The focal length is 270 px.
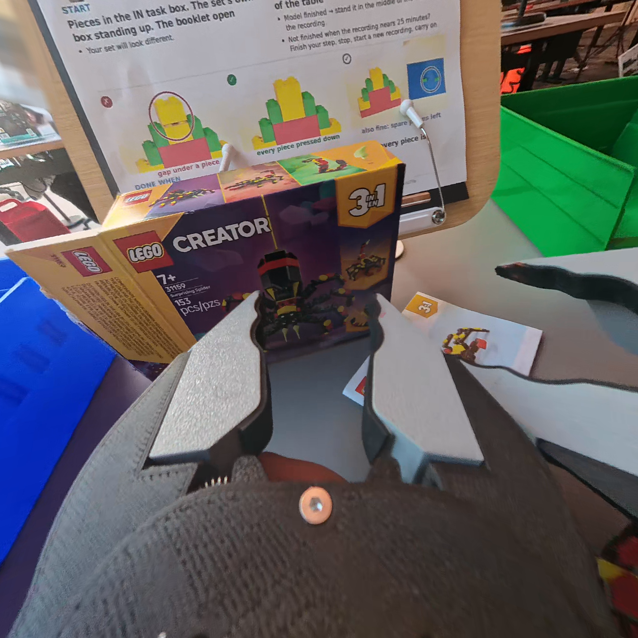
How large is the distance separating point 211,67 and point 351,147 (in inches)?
4.88

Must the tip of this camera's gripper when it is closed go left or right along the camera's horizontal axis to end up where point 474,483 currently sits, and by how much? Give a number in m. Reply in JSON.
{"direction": "right", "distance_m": 0.033}

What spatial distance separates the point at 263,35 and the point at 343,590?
28.5 centimetres

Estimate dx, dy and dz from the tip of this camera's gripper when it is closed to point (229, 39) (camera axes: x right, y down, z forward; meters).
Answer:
(-0.062, -0.179, 0.034)

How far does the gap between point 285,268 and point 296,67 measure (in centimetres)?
15.7

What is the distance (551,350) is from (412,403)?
205 millimetres

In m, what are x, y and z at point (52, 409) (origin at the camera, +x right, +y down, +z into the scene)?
(-0.193, 0.065, 0.194)

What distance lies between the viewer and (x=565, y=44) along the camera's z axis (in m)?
1.32

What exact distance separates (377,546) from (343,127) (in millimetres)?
255

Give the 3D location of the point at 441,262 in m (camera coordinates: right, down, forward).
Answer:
(0.137, -0.063, 0.298)

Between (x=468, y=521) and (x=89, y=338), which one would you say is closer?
(x=468, y=521)

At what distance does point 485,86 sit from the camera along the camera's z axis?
223mm

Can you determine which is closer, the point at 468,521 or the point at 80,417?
the point at 468,521

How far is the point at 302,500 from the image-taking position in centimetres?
5.1

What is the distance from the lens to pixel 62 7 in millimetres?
168

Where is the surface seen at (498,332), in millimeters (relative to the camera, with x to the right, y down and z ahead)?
(150, 11, 223)

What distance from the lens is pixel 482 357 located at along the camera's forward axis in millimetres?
208

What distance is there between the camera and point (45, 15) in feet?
0.55

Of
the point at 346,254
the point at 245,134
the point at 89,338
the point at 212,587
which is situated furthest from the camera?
the point at 89,338

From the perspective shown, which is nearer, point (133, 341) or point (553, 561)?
point (553, 561)

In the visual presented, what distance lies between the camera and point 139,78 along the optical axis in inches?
7.25

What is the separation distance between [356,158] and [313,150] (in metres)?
0.08

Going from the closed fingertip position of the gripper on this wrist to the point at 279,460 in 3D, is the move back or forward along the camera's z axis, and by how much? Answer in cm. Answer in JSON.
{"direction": "forward", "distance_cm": 2.6}

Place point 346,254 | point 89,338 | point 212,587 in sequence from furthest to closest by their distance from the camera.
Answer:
1. point 89,338
2. point 346,254
3. point 212,587

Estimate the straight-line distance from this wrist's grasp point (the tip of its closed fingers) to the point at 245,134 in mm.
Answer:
148

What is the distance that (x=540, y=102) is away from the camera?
0.36 m

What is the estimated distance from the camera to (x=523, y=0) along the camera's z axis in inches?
56.95
